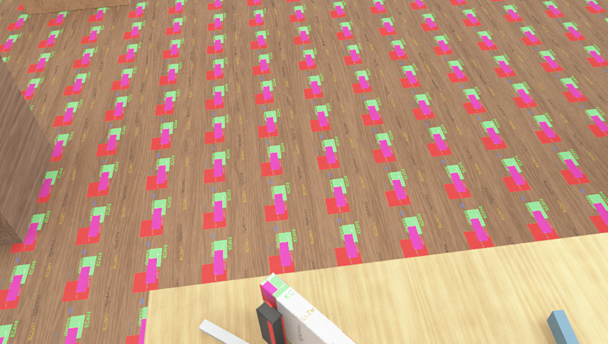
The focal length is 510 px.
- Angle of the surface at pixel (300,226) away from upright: 90°
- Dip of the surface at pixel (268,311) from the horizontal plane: 0°
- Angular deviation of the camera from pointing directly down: 44°
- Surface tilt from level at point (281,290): 0°
